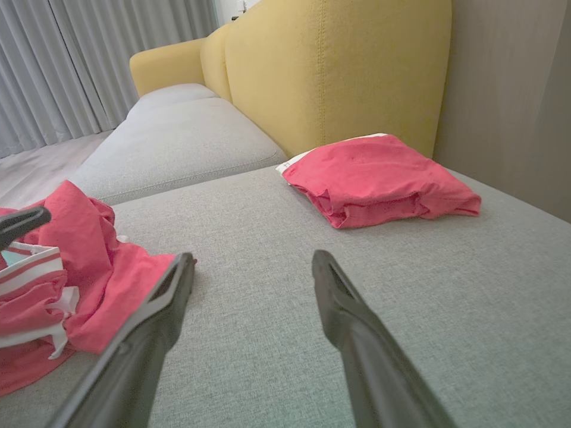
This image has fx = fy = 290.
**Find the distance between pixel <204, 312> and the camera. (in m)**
Approximately 0.209 meters

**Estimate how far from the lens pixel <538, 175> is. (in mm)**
Approximately 592 millimeters

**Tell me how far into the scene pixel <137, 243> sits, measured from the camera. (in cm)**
Approximately 29.3 centimeters

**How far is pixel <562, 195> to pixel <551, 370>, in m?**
Approximately 0.578 meters

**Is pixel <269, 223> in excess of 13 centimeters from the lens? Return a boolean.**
True

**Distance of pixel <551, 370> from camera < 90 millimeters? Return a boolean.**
False

